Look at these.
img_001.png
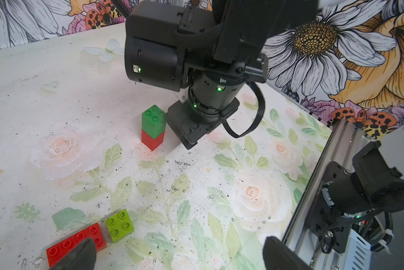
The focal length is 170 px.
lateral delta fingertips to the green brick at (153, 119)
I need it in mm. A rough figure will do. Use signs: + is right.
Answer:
-48
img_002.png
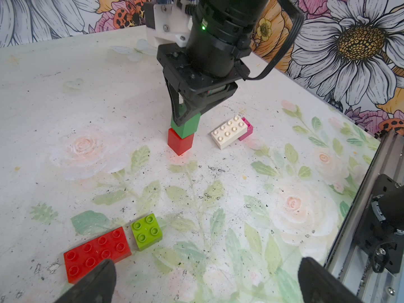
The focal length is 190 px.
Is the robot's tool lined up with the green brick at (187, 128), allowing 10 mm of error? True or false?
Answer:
false
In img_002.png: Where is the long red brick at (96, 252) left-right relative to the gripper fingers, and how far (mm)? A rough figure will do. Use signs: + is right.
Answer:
-129
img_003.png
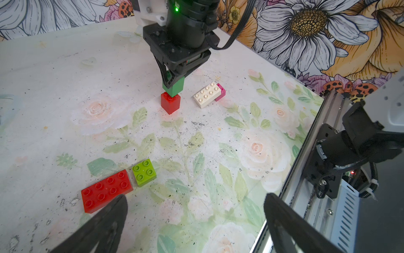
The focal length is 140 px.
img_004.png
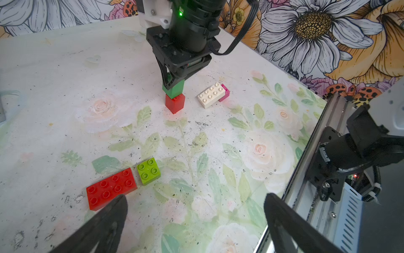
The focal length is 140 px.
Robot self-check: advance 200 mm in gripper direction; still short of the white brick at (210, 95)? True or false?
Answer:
true
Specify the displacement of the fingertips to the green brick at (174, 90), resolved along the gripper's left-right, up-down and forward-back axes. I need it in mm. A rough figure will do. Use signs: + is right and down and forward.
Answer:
(-47, -13, +219)
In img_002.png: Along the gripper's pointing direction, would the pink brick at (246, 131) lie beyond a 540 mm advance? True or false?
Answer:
false
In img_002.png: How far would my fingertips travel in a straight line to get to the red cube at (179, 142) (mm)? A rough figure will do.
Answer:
235
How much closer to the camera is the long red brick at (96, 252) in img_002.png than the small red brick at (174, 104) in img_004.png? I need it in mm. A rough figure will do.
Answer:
92
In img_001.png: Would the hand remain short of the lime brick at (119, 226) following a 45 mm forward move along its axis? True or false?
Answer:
true
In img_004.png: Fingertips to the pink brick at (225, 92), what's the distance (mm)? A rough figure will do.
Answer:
294
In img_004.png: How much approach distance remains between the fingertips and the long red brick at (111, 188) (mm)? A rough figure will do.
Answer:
86
